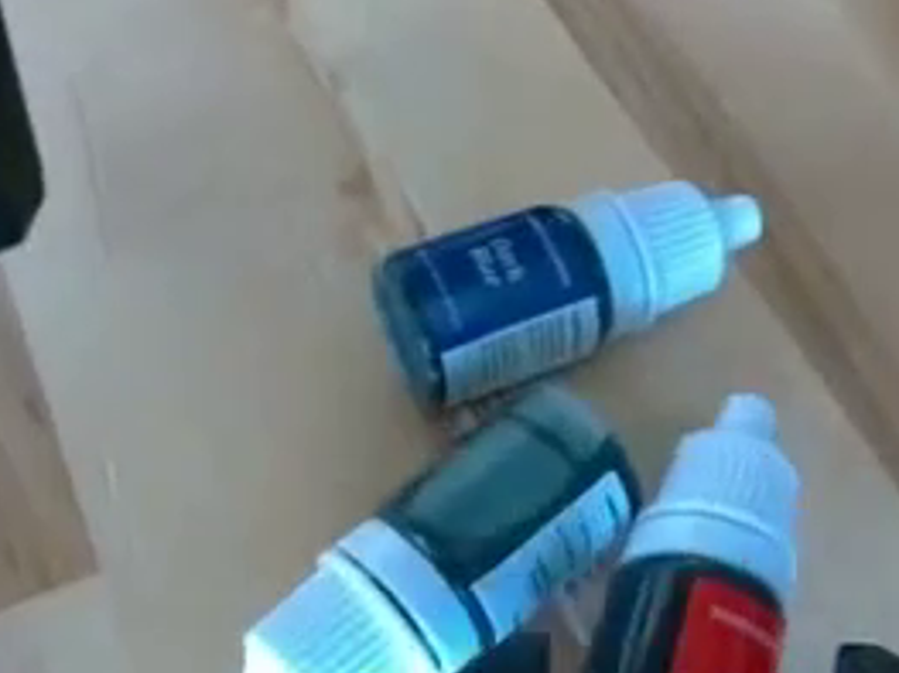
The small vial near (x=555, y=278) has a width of 1.7 cm.
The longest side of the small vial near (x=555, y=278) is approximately 5.1 cm.
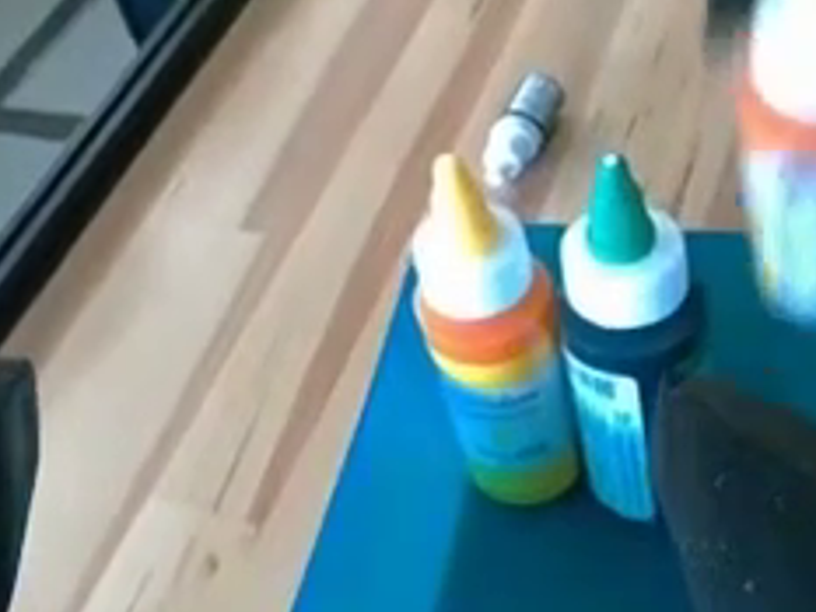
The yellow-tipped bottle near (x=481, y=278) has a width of 3.1 cm.
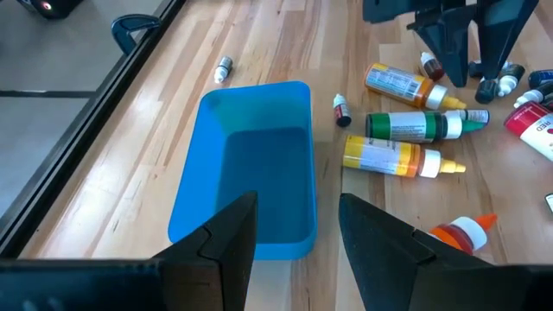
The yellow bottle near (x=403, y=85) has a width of 3.6 cm.
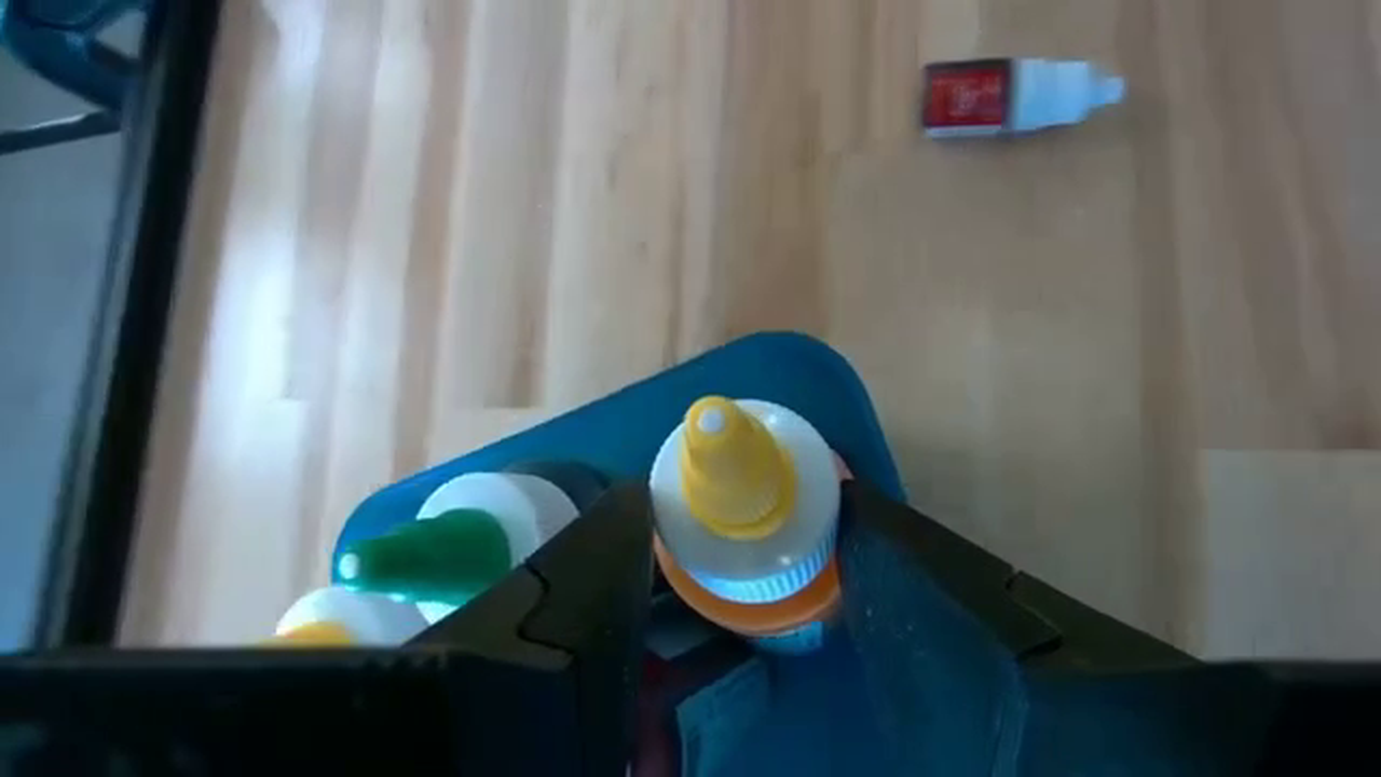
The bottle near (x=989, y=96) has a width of 1.8 cm.
